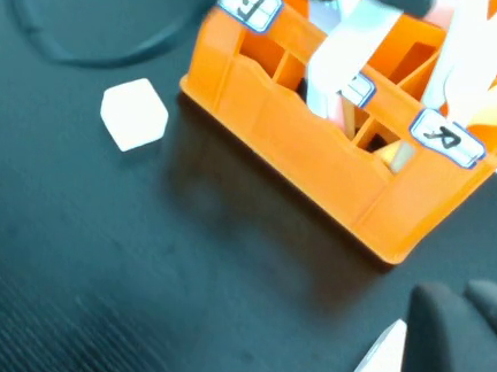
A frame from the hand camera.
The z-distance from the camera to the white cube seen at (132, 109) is 18.6 inches.
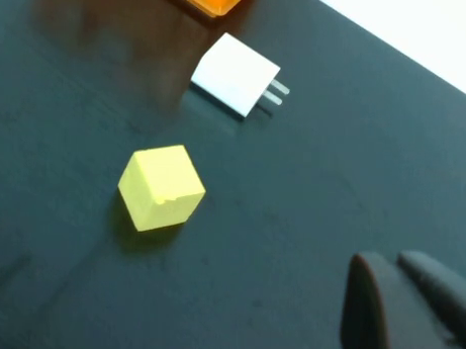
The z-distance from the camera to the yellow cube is 14.1 inches.
